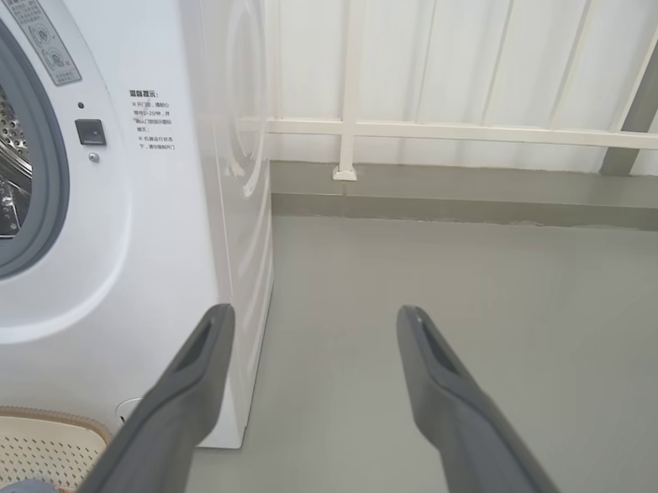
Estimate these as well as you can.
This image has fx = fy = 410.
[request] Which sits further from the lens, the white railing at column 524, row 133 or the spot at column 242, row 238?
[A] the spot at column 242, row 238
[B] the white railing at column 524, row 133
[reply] [B]
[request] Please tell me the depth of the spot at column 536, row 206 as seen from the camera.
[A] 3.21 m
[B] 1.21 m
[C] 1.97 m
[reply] [B]
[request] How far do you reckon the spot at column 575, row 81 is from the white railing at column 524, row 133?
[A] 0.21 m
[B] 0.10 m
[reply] [A]
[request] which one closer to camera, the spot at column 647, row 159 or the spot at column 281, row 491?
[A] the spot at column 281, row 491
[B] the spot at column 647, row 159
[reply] [A]
